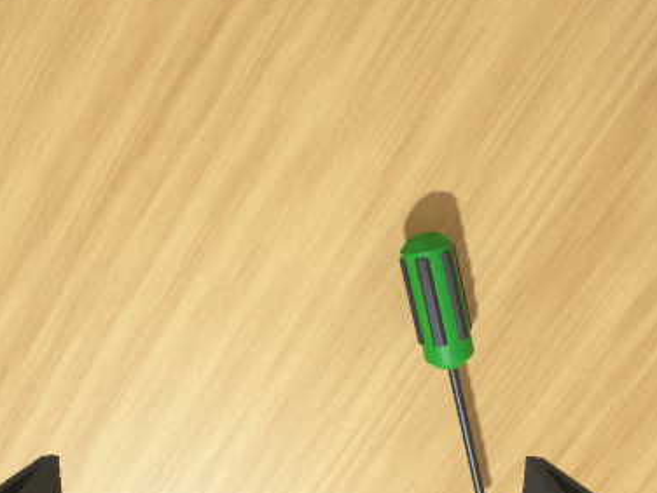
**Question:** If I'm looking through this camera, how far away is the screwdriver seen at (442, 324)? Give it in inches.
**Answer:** 9.8 inches

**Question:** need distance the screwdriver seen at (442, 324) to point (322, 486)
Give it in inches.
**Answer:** 3.1 inches

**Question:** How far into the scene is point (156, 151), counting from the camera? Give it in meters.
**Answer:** 0.250 meters

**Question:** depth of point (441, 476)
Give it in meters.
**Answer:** 0.279 meters

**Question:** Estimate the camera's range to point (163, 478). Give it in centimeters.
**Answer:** 27.2 centimeters

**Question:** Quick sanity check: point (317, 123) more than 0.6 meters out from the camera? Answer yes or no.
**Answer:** No

